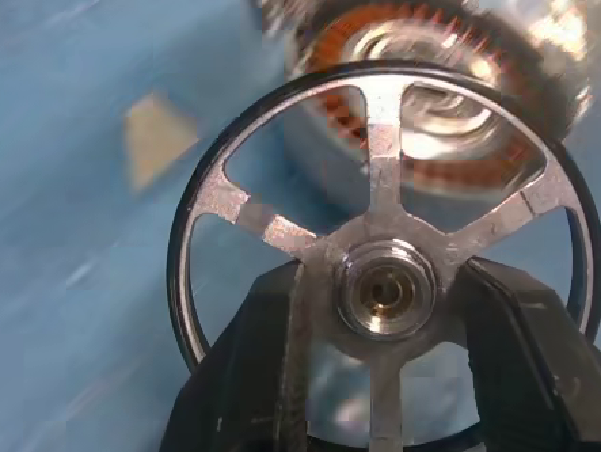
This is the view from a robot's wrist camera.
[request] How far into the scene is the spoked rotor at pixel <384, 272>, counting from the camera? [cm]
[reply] 9.1 cm
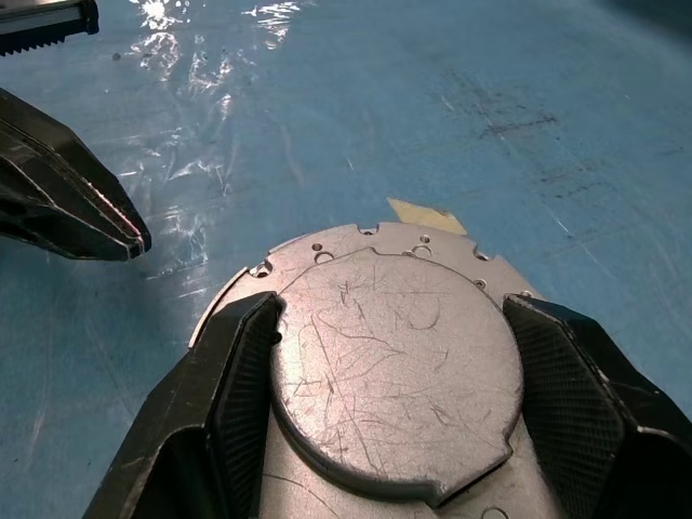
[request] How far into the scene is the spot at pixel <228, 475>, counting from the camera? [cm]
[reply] 6.7 cm
